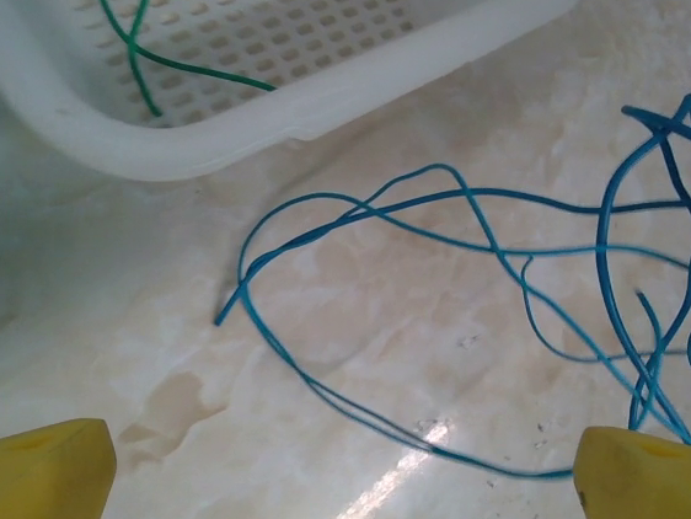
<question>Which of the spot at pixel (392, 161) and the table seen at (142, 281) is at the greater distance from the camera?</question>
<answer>The spot at pixel (392, 161)</answer>
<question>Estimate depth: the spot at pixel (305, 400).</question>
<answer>9.2 inches</answer>
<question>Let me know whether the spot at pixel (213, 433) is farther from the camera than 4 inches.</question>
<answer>Yes</answer>
